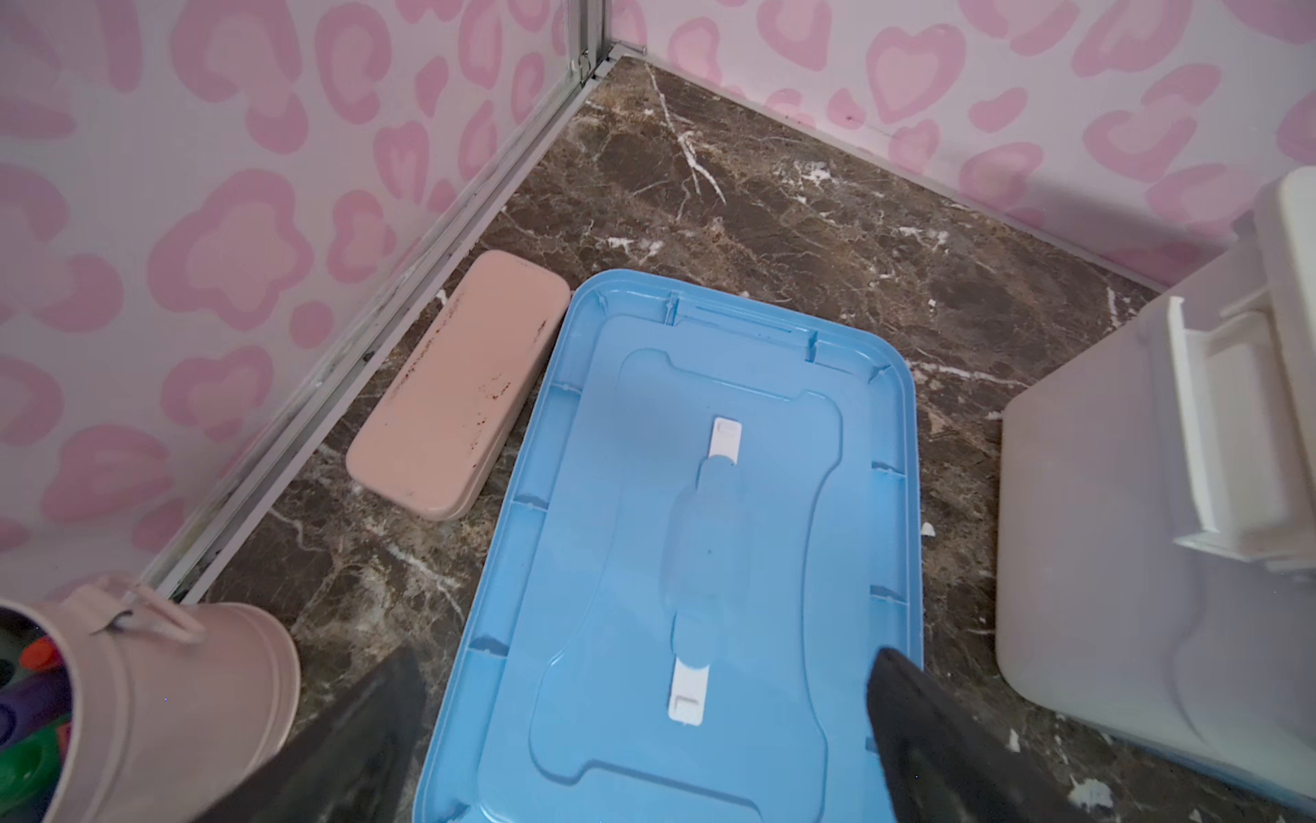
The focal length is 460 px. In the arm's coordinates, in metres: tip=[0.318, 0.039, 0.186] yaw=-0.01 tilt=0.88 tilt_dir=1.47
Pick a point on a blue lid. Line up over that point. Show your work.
Blue lid: at (701, 590)
Going straight down, the gripper lands at: (601, 646)
Offset right in the image ≈ 0.058 m
Offset up in the image ≈ 0.027 m
Image right, in the arm's axes = (cos(yaw), sin(yaw)) = (cos(-0.01), sin(-0.01)) = (1.000, -0.010)
Image up, in the arm's axes = (-sin(yaw), cos(yaw)) = (0.010, 1.000)
Move = offset right · image right + offset up · image up = 0.058 · (1.000, -0.010) + 0.027 · (0.010, 1.000) = (0.058, 0.026) m
Goal = tip + move = (0.318, 0.039) + (0.058, 0.026) = (0.376, 0.065) m
Length of the move = √(0.058² + 0.026²) = 0.064 m
Already lined up (within 0.02 m)? 0.064 ≥ 0.02, so no
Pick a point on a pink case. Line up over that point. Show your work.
Pink case: at (427, 444)
Going straight down, the gripper lands at: (601, 646)
Offset right in the image ≈ -0.101 m
Offset up in the image ≈ 0.098 m
Image right, in the arm's axes = (cos(yaw), sin(yaw)) = (cos(-0.01), sin(-0.01)) = (1.000, -0.010)
Image up, in the arm's axes = (-sin(yaw), cos(yaw)) = (0.010, 1.000)
Move = offset right · image right + offset up · image up = -0.101 · (1.000, -0.010) + 0.098 · (0.010, 1.000) = (-0.100, 0.099) m
Goal = tip + move = (0.318, 0.039) + (-0.100, 0.099) = (0.218, 0.138) m
Length of the move = √((-0.100)² + 0.099²) = 0.141 m
Already lined up (within 0.02 m)? 0.141 ≥ 0.02, so no
